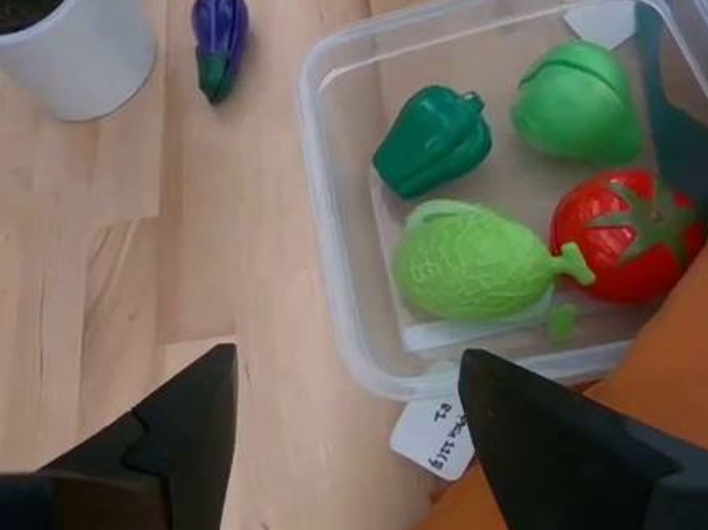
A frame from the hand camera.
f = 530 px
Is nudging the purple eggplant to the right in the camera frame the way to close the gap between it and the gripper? yes
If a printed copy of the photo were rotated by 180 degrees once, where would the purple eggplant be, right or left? right
